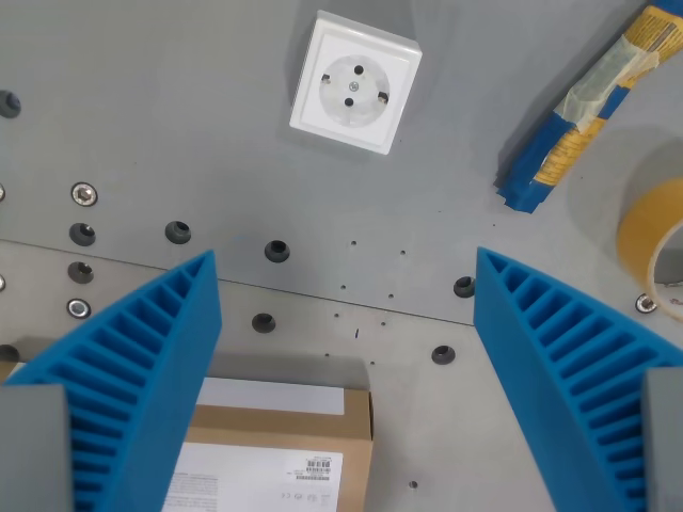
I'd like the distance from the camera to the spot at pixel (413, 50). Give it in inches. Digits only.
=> 14.2
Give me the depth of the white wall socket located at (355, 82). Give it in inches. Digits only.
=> 15.0
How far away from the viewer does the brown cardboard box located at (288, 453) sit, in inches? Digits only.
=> 18.2
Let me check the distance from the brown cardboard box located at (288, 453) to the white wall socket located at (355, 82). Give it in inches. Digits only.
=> 10.2
